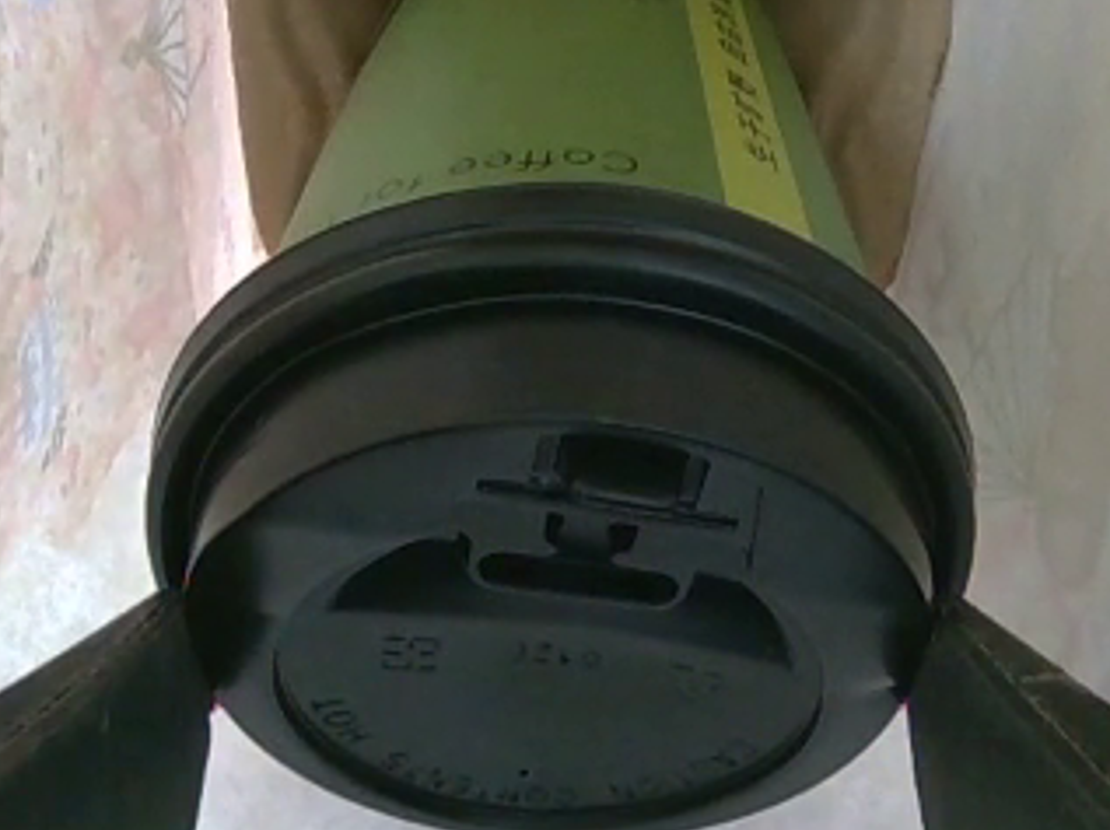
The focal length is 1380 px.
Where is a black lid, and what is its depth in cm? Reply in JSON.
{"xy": [565, 499], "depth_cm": 11.9}
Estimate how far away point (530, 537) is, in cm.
12.2
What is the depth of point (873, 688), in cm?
13.6
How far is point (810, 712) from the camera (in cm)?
13.8
